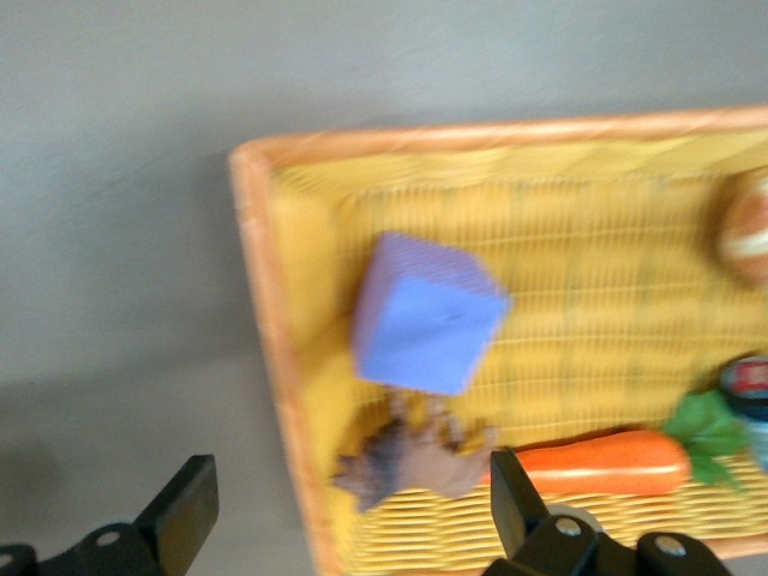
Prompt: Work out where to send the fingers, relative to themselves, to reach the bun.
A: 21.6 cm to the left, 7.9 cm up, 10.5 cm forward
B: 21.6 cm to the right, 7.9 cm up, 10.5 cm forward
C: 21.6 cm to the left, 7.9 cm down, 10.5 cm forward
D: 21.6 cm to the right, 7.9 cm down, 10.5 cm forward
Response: B

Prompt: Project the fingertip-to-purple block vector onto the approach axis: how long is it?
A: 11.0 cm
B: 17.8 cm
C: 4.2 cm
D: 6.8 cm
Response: D

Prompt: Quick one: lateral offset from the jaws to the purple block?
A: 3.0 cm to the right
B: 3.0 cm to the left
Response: A

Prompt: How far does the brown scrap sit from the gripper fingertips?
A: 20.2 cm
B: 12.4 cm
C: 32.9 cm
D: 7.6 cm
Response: B

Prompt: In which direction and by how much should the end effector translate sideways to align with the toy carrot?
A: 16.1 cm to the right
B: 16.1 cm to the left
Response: A

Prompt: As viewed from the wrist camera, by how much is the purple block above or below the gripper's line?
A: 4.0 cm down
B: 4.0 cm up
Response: B

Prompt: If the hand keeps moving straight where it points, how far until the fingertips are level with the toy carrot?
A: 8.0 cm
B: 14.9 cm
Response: B

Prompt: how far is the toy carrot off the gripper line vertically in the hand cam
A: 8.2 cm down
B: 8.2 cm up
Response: A

